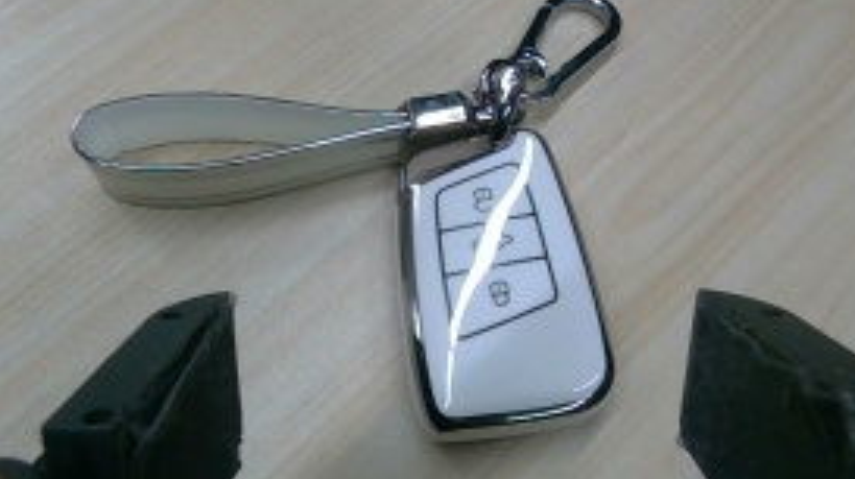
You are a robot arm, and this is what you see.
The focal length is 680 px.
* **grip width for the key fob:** 3.7 cm.
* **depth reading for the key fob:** 13.2 cm.
